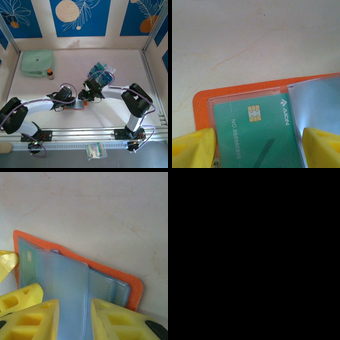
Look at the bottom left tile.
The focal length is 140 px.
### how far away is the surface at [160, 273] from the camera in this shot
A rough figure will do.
8 cm.

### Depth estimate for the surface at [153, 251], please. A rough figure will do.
8 cm.

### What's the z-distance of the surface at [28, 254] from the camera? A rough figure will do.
14 cm.

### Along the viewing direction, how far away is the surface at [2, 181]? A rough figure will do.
15 cm.

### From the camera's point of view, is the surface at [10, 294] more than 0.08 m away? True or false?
True.

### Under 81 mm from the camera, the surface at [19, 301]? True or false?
False.

